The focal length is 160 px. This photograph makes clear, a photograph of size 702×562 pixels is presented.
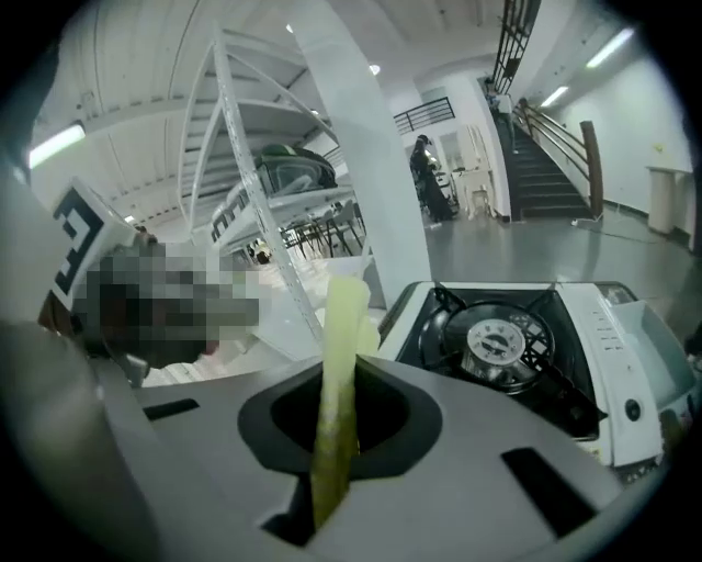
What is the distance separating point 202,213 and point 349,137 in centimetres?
146.9

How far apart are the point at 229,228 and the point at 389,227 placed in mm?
714

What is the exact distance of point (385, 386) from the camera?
0.218 ft

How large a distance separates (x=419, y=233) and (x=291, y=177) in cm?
66.8

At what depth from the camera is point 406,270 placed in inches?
31.20

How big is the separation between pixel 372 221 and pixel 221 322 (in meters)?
0.73

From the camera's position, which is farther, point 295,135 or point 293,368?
point 295,135

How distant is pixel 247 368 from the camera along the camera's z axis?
121.4 cm

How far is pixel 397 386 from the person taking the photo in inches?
2.44

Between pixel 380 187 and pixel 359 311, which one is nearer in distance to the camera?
pixel 359 311

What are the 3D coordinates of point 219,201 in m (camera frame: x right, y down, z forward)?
(-1.119, -0.654, 1.165)

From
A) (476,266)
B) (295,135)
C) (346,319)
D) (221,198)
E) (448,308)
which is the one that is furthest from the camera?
(476,266)

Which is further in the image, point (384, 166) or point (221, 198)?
point (221, 198)

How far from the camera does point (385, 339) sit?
8.88 inches

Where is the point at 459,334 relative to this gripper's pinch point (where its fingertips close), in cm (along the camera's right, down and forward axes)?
(14.5, 1.9, 7.0)

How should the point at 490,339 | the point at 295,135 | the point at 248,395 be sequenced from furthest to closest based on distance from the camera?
the point at 295,135, the point at 490,339, the point at 248,395

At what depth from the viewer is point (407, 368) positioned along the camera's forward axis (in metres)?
0.08

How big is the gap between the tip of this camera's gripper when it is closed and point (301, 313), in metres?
0.49

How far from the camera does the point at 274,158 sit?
1.674ft

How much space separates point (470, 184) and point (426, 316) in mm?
3156

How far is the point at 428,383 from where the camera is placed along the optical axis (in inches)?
2.40

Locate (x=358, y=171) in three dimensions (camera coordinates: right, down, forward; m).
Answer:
(0.045, -0.460, 0.659)

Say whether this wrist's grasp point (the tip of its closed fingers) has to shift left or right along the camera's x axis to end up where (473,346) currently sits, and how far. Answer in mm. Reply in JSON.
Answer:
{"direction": "right", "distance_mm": 149}

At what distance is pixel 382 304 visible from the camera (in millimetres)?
1171

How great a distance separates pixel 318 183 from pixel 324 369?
751 millimetres

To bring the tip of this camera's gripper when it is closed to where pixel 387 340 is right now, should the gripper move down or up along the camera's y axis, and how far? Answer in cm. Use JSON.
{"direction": "down", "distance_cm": 3.6}

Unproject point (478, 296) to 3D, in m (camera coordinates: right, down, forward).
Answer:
(0.200, 0.032, 0.214)
